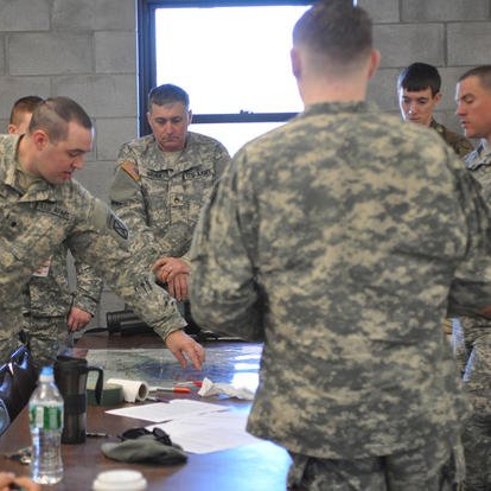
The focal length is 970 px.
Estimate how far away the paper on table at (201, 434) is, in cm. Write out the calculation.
Edge pixels: (158, 427), (245, 413)
Real size parallel to the image plane ≈ 21.3 cm
Size in the image = √((245 − 158)² + (427 − 413)²) = 88 px
Depth = focal length × real size ÷ size in the image = 970 × 21.3 ÷ 88 = 234.8 cm
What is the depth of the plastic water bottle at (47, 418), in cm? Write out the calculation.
Edge pixels: (46, 366), (45, 484)
Real size parallel to the image plane ≈ 24.4 cm
Size in the image = √((46 − 45)² + (484 − 366)²) = 118 px
Depth = focal length × real size ÷ size in the image = 970 × 24.4 ÷ 118 = 200.6 cm
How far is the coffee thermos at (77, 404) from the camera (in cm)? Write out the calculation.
Edge pixels: (78, 357), (78, 444)
Real size parallel to the image plane ≈ 20.5 cm
Size in the image = 444 − 357 = 87 px
Depth = focal length × real size ÷ size in the image = 970 × 20.5 ÷ 87 = 228.6 cm
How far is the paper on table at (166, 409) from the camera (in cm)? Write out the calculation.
Edge pixels: (106, 413), (227, 407)
Real size parallel to the image plane ≈ 32.4 cm
Size in the image = √((227 − 106)² + (413 − 407)²) = 121 px
Depth = focal length × real size ÷ size in the image = 970 × 32.4 ÷ 121 = 259.7 cm
